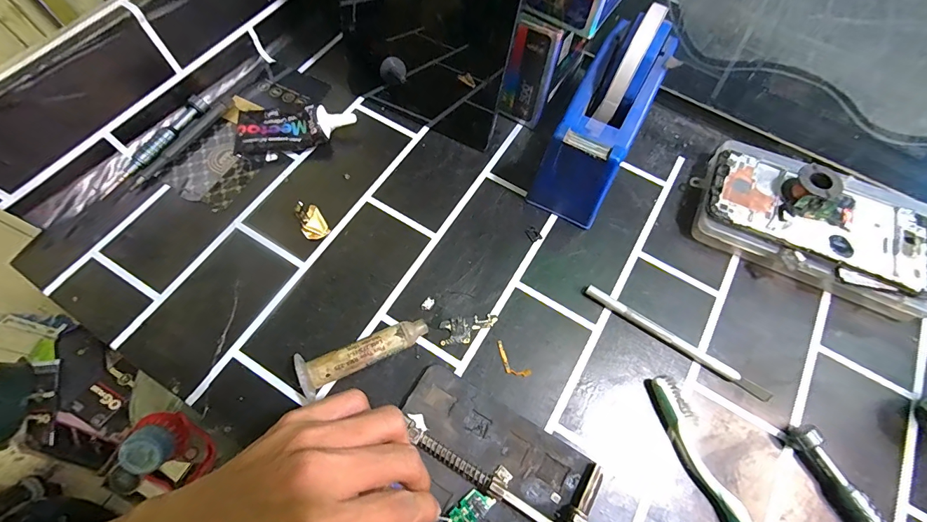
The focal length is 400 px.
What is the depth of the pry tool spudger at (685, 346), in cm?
29.1
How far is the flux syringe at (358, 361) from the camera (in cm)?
27.3
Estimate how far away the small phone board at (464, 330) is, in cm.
29.2
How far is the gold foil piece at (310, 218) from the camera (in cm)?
32.0
